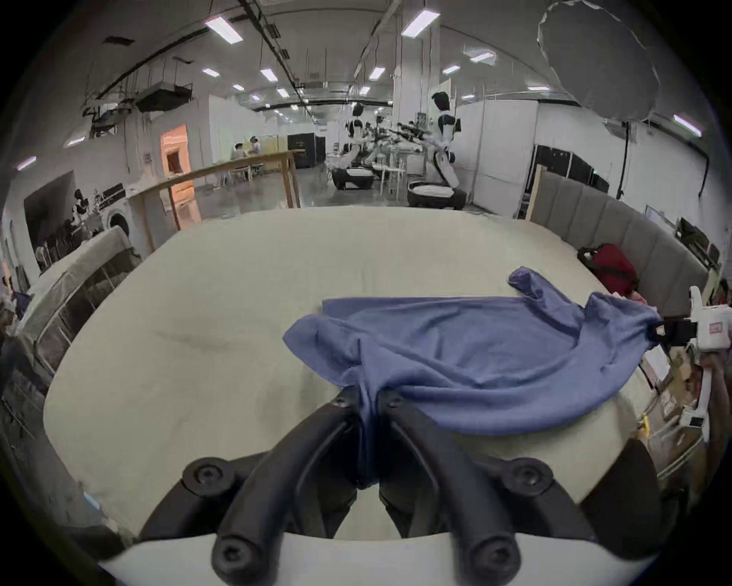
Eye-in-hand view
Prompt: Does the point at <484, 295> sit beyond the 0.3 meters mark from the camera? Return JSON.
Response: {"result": true}

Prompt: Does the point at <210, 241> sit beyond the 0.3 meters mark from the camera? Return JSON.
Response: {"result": true}

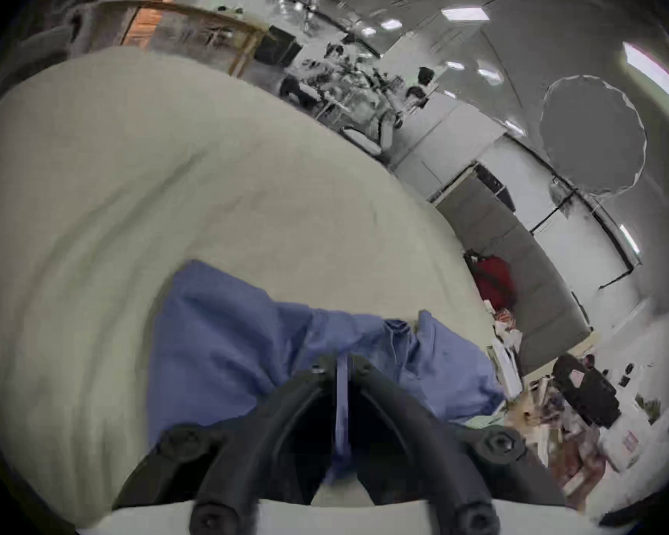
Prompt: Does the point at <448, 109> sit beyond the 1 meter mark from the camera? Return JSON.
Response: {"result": true}

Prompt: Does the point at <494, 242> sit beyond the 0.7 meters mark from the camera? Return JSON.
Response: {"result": true}

